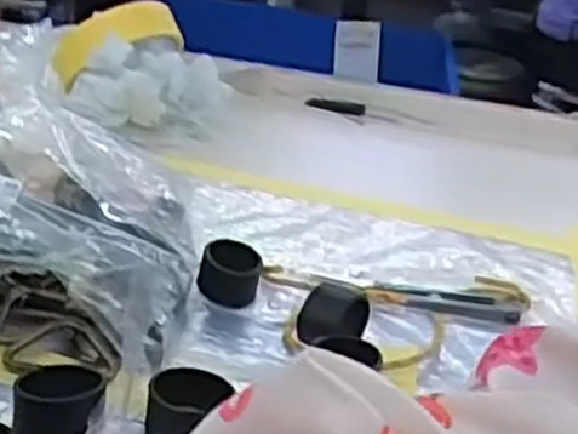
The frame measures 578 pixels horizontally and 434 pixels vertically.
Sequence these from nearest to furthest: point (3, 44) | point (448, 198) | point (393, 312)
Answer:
point (393, 312), point (3, 44), point (448, 198)

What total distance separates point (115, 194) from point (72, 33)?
0.529 ft

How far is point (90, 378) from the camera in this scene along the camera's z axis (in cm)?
32.6

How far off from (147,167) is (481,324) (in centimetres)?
19.5

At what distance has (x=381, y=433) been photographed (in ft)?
0.64

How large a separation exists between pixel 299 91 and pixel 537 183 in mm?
187

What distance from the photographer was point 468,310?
1.495 ft

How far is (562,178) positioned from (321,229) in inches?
10.16

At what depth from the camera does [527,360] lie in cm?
26.1

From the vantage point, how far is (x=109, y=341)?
0.36m

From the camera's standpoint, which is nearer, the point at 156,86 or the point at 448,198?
the point at 156,86

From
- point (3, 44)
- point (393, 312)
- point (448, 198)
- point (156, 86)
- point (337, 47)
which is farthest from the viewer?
point (337, 47)

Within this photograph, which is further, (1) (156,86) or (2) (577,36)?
(2) (577,36)

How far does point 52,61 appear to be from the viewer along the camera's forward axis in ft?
2.10

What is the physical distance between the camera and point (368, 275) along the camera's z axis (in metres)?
0.49

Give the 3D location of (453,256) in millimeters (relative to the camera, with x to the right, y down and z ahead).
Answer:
(87, 21, 518)

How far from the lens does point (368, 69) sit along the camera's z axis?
8.444ft

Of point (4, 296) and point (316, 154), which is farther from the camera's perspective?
point (316, 154)

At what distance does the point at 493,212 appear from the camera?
743 millimetres

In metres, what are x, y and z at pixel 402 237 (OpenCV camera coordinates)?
(0.063, 0.011, 0.535)

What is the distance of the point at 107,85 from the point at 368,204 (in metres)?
0.17

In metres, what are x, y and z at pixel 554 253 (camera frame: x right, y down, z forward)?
(0.147, 0.021, 0.543)

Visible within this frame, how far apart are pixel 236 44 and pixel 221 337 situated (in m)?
2.04
